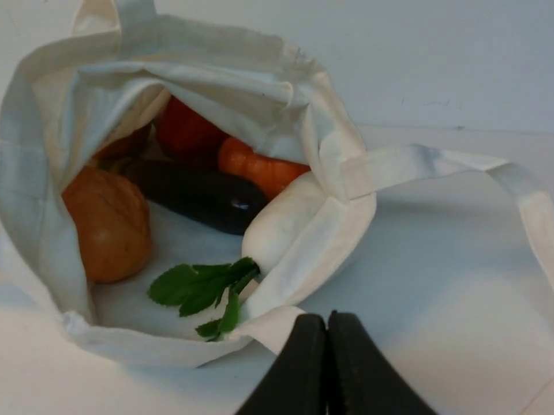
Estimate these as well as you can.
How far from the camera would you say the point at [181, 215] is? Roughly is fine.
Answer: It's roughly 38 centimeters from the lens.
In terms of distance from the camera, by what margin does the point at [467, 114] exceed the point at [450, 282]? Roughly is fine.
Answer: by 17 centimeters
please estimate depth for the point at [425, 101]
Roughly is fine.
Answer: Approximately 50 centimeters.
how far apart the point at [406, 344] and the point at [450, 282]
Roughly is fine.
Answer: Around 7 centimeters.
